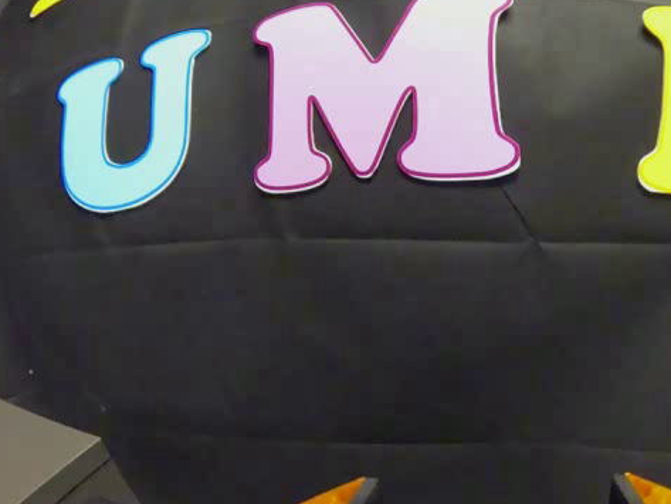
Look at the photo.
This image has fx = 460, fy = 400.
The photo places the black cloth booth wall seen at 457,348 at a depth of 58.9 centimeters.
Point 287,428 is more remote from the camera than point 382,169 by 9.0 centimeters.
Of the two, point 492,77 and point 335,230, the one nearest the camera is point 492,77.
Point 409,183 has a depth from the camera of 57.9 centimeters.
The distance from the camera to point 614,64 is 48.0 centimeters.
